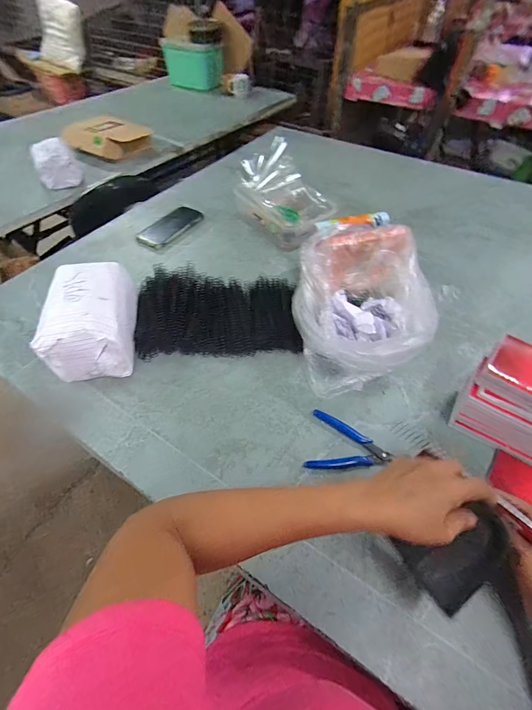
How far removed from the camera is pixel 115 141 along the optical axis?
4.192 feet

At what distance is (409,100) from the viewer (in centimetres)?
163.8

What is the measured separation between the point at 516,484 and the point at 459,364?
0.636ft

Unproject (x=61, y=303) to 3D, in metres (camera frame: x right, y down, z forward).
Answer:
(-0.305, -0.077, 0.472)

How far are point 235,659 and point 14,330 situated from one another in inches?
25.00

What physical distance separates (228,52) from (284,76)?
41.2 cm

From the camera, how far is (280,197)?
0.81 m

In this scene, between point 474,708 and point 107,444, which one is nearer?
point 474,708

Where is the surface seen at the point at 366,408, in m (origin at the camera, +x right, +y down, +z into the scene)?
(0.156, 0.083, 0.490)

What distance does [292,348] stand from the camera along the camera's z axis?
21.55 inches

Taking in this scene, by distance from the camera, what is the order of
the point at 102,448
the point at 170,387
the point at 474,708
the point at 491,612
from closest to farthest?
the point at 474,708 → the point at 491,612 → the point at 102,448 → the point at 170,387

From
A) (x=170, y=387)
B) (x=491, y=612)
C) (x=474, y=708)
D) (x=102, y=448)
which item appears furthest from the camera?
(x=170, y=387)

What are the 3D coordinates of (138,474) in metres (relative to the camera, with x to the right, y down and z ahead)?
(-0.173, 0.162, 0.428)

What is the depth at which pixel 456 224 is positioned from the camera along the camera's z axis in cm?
93.5

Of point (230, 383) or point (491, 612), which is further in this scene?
point (230, 383)

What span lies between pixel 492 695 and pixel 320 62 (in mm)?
2787

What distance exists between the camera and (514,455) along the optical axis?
437 mm

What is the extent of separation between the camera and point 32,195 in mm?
1267

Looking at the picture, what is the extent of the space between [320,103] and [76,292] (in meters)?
2.44

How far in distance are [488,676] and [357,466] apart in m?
0.23

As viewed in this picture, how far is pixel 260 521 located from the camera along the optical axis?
27.5cm

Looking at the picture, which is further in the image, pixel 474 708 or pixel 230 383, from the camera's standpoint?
pixel 230 383

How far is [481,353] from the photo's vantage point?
0.53 m
